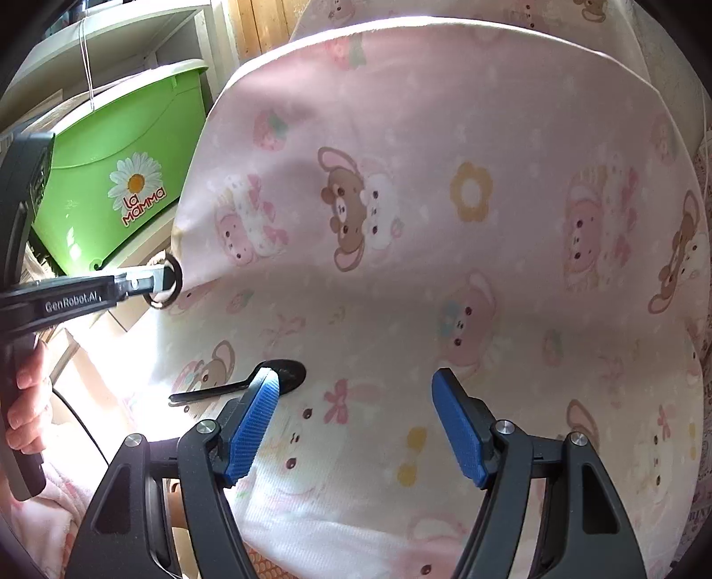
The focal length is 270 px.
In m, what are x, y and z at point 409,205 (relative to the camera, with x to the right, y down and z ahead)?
(0.034, -0.060, 0.163)

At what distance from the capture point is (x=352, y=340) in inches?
7.65

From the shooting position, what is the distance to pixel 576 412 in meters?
0.124

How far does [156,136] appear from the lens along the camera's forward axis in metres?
0.323

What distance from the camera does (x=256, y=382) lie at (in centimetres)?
10.0

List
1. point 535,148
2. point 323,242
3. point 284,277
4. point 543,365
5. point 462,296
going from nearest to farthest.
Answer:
point 535,148 < point 543,365 < point 462,296 < point 323,242 < point 284,277

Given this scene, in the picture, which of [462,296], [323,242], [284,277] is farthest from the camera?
[284,277]

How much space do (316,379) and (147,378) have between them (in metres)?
0.164

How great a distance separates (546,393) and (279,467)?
0.567ft

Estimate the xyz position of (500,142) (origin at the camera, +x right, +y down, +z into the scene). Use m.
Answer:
(0.076, -0.082, 0.111)

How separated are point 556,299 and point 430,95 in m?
0.152

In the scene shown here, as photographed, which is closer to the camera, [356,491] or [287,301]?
[356,491]

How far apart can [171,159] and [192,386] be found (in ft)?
1.455

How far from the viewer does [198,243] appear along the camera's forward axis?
0.706 feet

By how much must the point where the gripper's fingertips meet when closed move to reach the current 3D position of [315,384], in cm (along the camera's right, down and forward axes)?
(-2.7, 1.8, 4.4)

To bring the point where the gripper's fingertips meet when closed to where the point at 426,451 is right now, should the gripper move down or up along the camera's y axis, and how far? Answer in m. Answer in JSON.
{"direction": "down", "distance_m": 0.048}

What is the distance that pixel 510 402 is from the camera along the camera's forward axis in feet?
0.465

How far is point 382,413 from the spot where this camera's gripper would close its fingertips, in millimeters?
42

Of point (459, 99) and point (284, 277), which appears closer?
point (459, 99)

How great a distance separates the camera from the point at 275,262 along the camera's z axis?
0.747ft

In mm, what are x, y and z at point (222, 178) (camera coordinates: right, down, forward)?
(-106, -97, 185)

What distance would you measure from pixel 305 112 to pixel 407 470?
224 mm

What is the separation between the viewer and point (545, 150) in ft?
0.328

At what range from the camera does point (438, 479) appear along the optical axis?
0.120m

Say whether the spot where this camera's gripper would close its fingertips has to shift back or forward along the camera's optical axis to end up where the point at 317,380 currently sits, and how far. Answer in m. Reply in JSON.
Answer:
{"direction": "forward", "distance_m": 0.046}

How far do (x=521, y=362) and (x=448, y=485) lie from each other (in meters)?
0.094

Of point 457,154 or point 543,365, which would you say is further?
point 543,365
